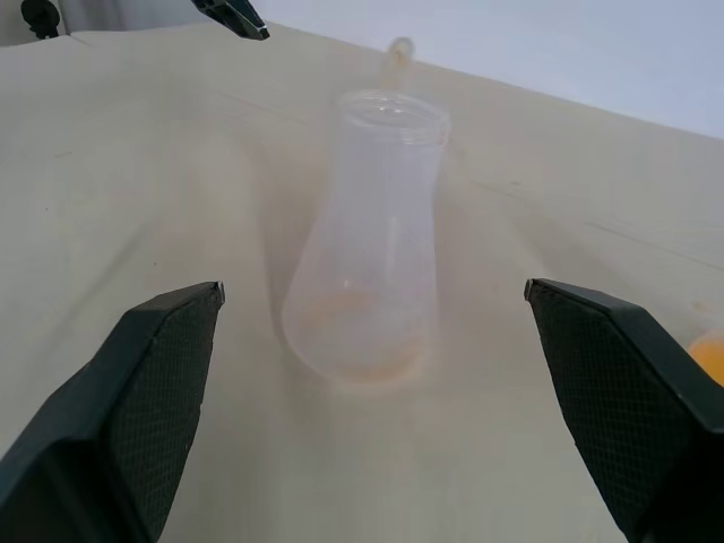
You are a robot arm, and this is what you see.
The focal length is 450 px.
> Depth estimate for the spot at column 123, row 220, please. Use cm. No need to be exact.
31 cm.
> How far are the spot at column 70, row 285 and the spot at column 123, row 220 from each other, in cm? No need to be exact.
I get 7 cm.
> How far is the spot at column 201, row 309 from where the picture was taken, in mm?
About 87 mm from the camera.
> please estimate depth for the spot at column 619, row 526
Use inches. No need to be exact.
It's about 3 in away.
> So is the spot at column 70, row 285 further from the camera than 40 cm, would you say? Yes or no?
No.
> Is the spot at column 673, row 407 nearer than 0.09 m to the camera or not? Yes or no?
Yes.
